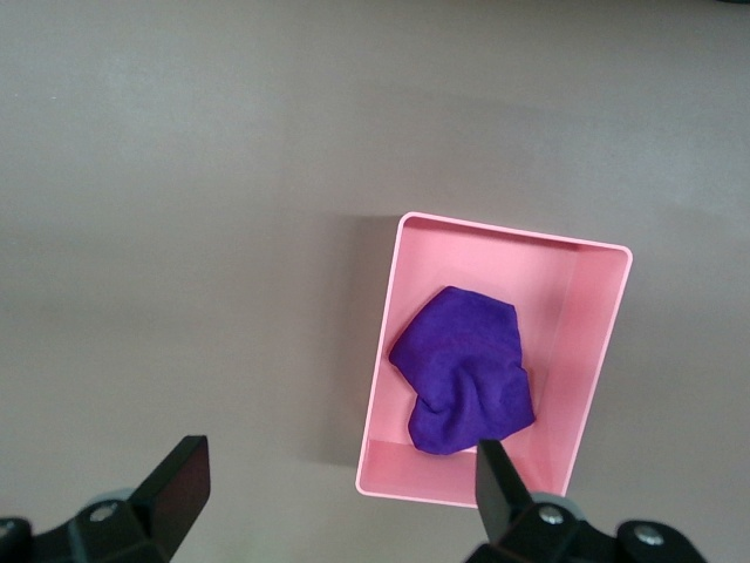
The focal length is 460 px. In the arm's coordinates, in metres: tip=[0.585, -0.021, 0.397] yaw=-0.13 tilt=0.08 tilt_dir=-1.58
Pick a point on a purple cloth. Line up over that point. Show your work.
Purple cloth: at (457, 352)
Where the gripper would land: (362, 269)
Gap right in the image ≈ 0.115 m
Gap up in the image ≈ -0.101 m
Image right, in the arm's axes = (cos(yaw), sin(yaw)) = (cos(-0.13), sin(-0.13)) = (0.992, -0.130)
Image up, in the arm's axes = (-sin(yaw), cos(yaw)) = (0.130, 0.992)
Move = gap right · image right + gap up · image up = 0.115 · (0.992, -0.130) + (-0.101) · (0.130, 0.992) = (0.101, -0.115) m
Goal = tip + move = (0.585, -0.021) + (0.101, -0.115) = (0.686, -0.136) m
Length of the move = √(0.101² + (-0.115)²) = 0.153 m
Lined up before moving (within 0.02 m)? 0.153 ≥ 0.02, so no
